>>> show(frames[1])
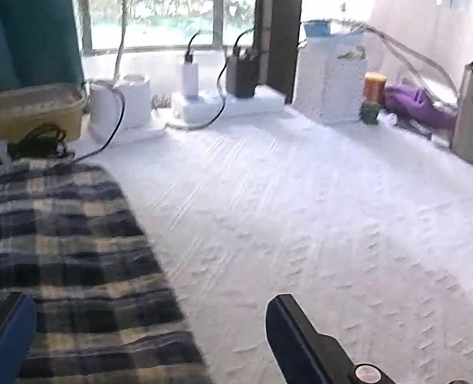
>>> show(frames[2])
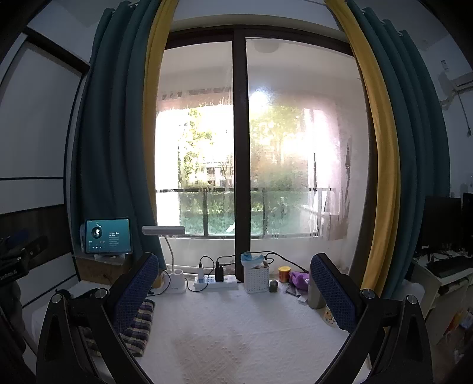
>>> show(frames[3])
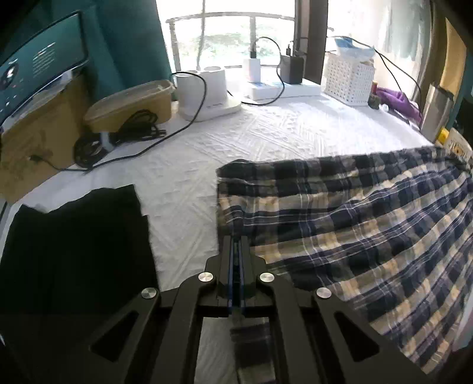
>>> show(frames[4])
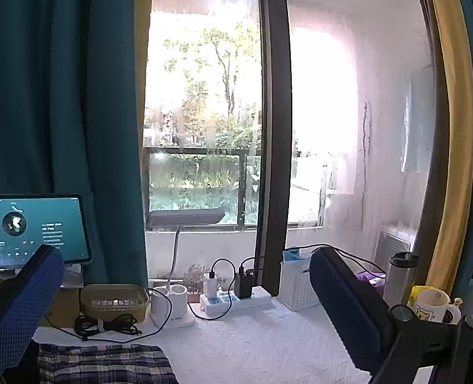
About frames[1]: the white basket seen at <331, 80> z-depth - 55.8 cm
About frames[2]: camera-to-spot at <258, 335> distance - 43.4 cm
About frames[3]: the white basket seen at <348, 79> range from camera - 28.5 cm
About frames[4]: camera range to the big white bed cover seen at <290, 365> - 52.3 cm
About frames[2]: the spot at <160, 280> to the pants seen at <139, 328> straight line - 31.3 cm
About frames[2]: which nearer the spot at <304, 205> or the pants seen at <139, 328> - the pants seen at <139, 328>
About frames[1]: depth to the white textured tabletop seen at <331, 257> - 33.2 cm
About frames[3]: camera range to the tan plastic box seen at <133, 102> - 21.8 cm
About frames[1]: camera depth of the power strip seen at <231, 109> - 57.6 cm
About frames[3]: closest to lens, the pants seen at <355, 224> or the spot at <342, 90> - the pants seen at <355, 224>
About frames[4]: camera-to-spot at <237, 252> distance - 88.7 cm
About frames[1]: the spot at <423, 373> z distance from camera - 23.3 cm
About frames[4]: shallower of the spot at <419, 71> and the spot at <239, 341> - the spot at <239, 341>
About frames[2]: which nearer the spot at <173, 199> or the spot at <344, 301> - the spot at <344, 301>
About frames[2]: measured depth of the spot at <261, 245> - 83.0 cm
